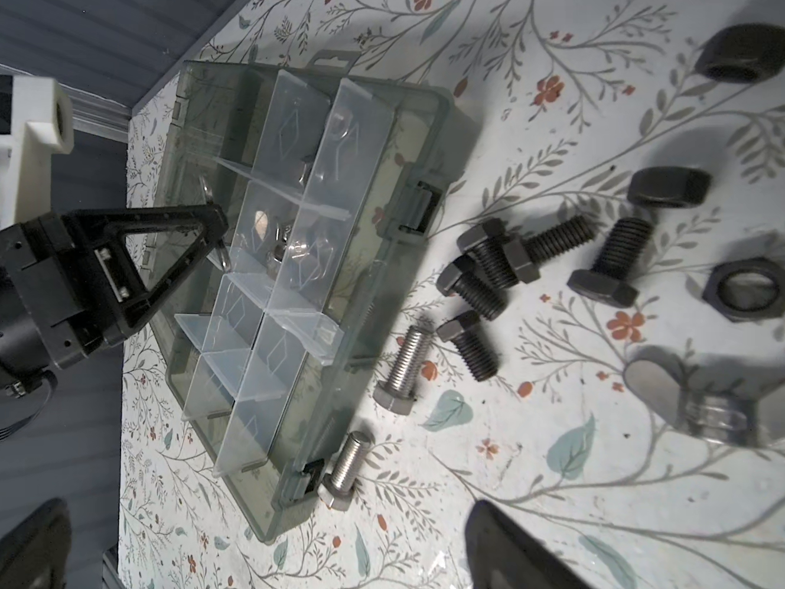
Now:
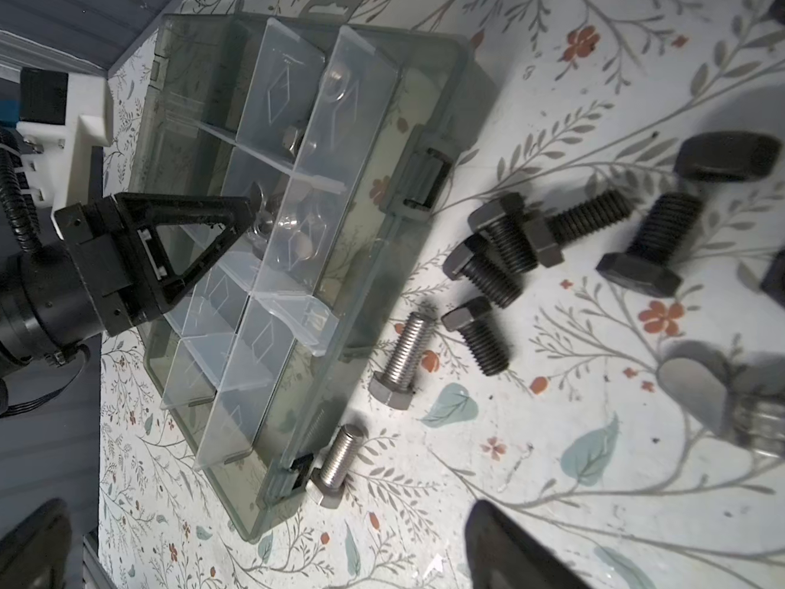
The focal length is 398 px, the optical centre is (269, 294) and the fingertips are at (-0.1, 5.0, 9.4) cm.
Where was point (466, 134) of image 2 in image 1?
[453, 168]
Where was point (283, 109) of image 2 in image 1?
[293, 146]
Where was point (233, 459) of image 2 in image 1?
[249, 468]
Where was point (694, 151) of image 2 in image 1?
[639, 183]
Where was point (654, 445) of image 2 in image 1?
[625, 440]
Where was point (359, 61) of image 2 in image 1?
[359, 105]
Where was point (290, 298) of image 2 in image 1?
[302, 315]
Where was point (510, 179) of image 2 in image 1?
[494, 207]
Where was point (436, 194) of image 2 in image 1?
[428, 220]
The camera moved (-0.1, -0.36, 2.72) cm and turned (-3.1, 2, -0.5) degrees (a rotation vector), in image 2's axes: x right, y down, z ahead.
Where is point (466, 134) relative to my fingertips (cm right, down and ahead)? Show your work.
Match in image 1: (453, 168)
Lens distortion: small
With the camera's turn undone = (453, 168) rotated by (3.1, -2, 0.5) degrees = (441, 148)
Shift in x = 441 - 466 = -25 px
Pixels from centre = 441 - 269 = 172 px
Depth = (focal length * move right - pixels from centre * move ahead) / shift = (398 * (-0.1) - 172 * 2.72) / (-25) = (-39.8 - 467.84) / (-25) = -507.64 / (-25) = 20.3 cm
Right of the camera: about 10.1 cm
Down from the camera: about -7.6 cm
From the fingertips = (right, down, depth) - fingertips = (10.1, -7.6, 20.3) - (-0.1, 5.0, 9.4) = (10.2, -12.6, 10.9) cm
Between the fingers? no
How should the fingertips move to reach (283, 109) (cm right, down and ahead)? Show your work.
Match in image 1: (293, 146)
Lens distortion: small
With the camera's turn undone = (293, 146) rotated by (3.1, -2, 0.5) degrees = (281, 121)
Shift in y = 121 - 109 = 12 px
Pixels from centre = 121 - 294 = -173 px
Depth = (focal length * move down - pixels from centre * move ahead) / shift = (398 * (-0.36) - (-173) * 2.72) / 12 = (-143.28 - (-470.56)) / 12 = 327.28 / 12 = 27.3 cm
Right of the camera: about 0.9 cm
Down from the camera: about -11.9 cm
From the fingertips = (right, down, depth) - fingertips = (0.9, -11.9, 27.3) - (-0.1, 5.0, 9.4) = (1.0, -16.9, 17.9) cm
Between the fingers? no
